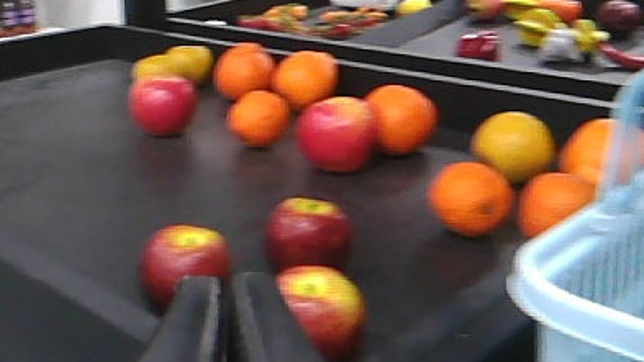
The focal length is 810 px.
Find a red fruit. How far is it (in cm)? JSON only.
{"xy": [308, 231], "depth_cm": 68.6}
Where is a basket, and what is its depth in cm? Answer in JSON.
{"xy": [633, 289], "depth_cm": 53.5}
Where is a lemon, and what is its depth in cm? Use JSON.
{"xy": [512, 141], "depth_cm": 90.4}
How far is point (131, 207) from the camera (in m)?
0.924
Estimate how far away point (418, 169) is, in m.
1.000
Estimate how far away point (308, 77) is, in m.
1.213
